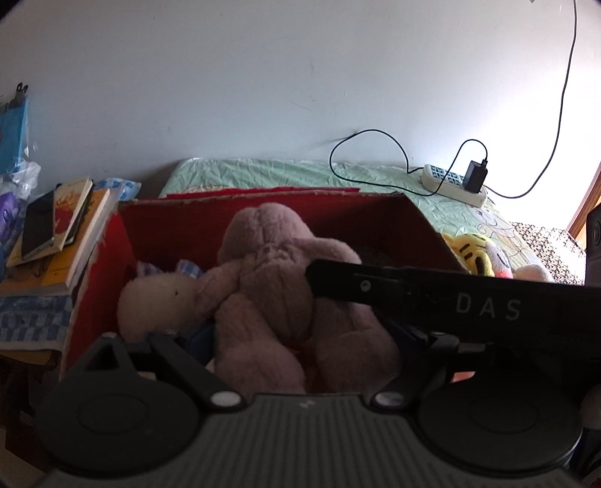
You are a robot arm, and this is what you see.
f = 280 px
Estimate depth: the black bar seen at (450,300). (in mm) Approximately 74 millimeters.
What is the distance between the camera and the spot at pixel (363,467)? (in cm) Looks like 4.0 centimeters.
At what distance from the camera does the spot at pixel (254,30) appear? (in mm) 402 millimeters, roughly.
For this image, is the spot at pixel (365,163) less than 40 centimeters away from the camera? No
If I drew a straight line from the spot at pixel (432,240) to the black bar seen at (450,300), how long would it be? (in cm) 18.4 centimeters
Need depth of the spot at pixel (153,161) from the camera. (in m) About 0.544 meters from the camera.
